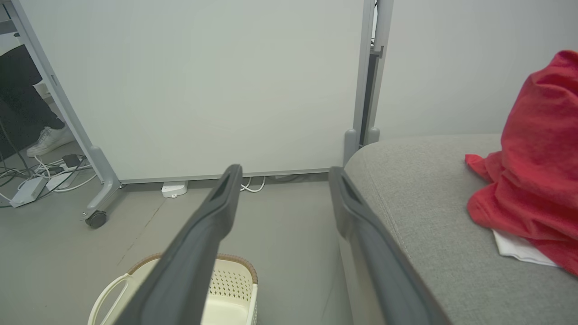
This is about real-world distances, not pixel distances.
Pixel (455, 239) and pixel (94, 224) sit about 1051mm from each other.
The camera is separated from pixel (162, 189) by 903mm.
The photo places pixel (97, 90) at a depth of 697mm.
